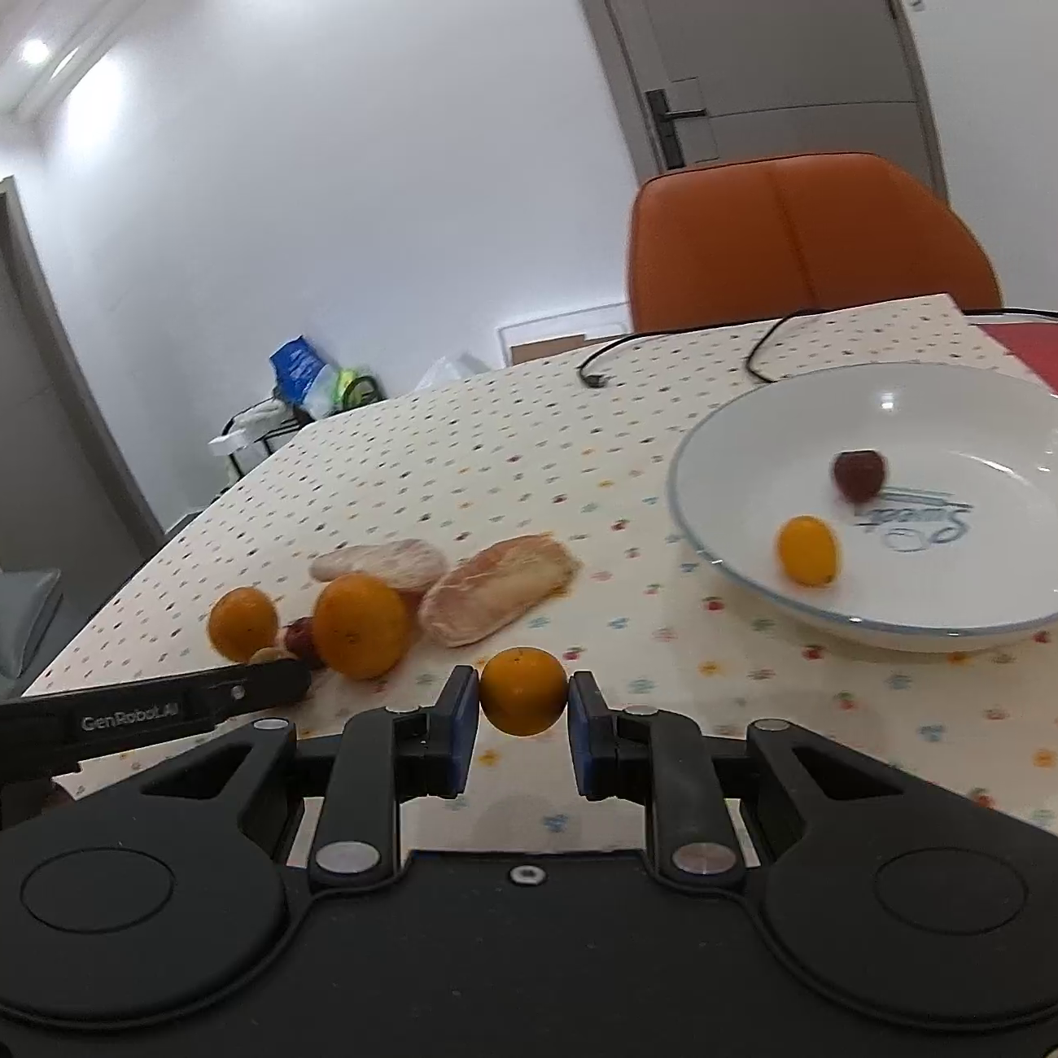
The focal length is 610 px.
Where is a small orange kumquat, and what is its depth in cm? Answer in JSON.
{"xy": [523, 690], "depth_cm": 12.7}
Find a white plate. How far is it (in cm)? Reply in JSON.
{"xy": [999, 587], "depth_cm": 17.4}
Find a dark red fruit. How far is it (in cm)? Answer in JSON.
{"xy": [859, 475], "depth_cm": 23.6}
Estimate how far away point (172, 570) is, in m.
0.43
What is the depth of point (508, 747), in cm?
19.7
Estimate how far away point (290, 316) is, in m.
1.93
